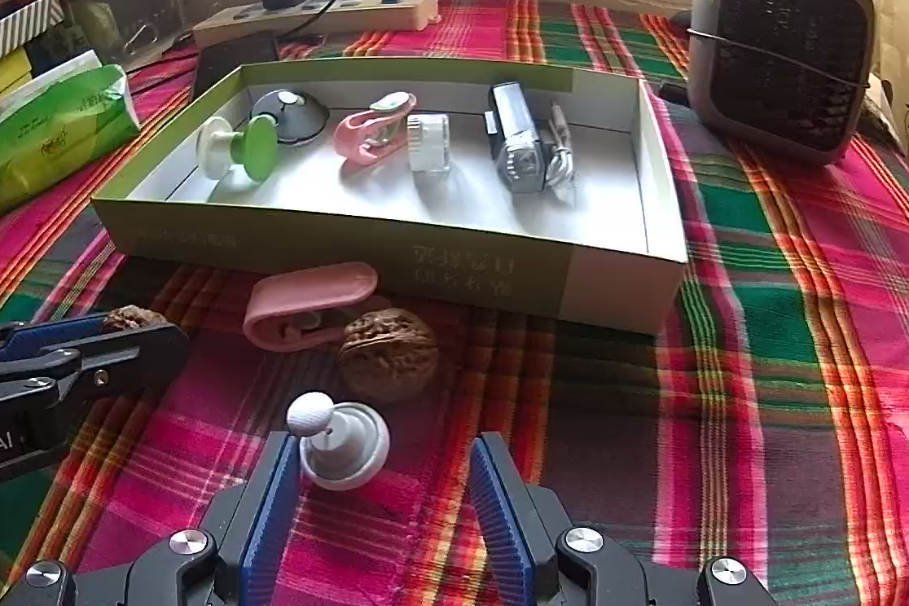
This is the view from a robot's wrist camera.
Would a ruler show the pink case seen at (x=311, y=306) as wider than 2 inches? No
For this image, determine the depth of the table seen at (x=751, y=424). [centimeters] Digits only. 12.7
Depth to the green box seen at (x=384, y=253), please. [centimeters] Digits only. 16.7
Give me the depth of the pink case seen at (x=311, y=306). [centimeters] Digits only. 15.5
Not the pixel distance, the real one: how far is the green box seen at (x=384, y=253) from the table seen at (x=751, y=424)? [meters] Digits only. 0.137
